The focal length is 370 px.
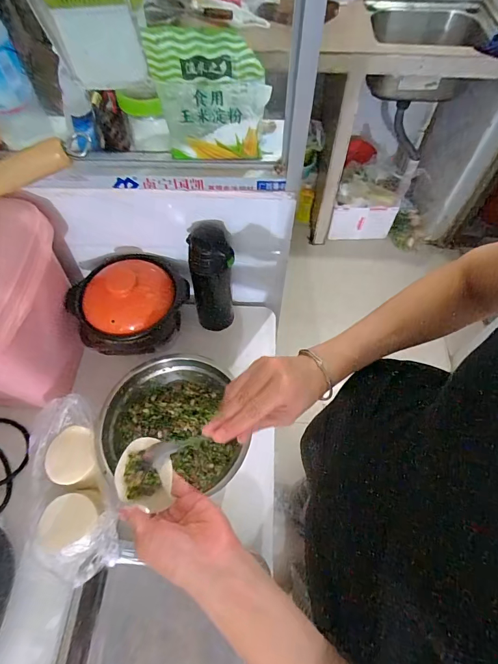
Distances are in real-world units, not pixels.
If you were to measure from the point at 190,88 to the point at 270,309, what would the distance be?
426mm

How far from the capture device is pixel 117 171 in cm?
49.6

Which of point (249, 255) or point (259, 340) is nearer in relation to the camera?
point (249, 255)

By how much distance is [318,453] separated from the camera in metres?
0.384

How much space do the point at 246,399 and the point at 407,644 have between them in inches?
8.73

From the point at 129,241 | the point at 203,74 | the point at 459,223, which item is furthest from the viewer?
the point at 459,223

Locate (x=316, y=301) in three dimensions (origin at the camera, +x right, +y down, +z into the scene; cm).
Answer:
(34.5, -15.5, 187.5)

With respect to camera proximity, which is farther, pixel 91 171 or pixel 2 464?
pixel 2 464

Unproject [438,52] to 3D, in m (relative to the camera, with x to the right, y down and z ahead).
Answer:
(0.576, -0.851, 1.114)

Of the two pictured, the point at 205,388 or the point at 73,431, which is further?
the point at 205,388

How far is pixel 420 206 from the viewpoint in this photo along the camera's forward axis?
1676 millimetres

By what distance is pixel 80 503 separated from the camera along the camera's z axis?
19.97 inches

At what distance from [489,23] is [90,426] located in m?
1.772

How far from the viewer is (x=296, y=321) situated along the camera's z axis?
1.873 metres

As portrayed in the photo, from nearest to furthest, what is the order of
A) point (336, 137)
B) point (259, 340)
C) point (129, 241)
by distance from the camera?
point (129, 241) < point (259, 340) < point (336, 137)

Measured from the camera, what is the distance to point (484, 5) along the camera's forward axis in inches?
50.74

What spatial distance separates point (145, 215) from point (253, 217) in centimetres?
16.4

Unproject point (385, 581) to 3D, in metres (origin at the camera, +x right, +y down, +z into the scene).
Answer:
(0.113, 0.206, 0.303)

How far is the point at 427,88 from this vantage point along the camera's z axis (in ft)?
4.183

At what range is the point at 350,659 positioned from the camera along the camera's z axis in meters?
0.263

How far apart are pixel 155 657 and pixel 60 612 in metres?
0.140

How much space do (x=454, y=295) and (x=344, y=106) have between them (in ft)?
4.285

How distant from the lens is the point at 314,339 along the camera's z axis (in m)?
1.859
